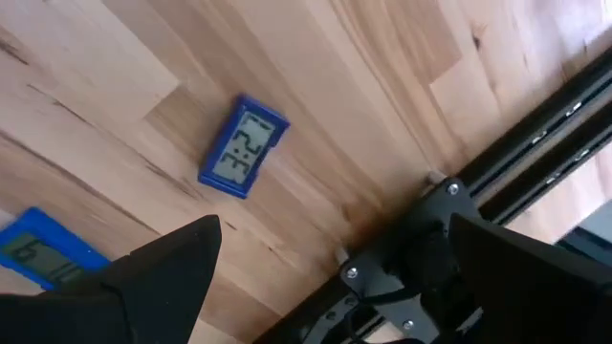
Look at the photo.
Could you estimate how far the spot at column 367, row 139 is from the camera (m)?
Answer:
0.247m.
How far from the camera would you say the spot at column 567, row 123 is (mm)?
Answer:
293mm.
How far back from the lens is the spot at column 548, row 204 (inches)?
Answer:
13.4in.
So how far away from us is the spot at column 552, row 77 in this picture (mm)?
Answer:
278mm.
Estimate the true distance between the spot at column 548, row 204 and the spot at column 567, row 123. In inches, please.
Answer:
3.8in.
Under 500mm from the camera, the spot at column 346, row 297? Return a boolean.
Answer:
True
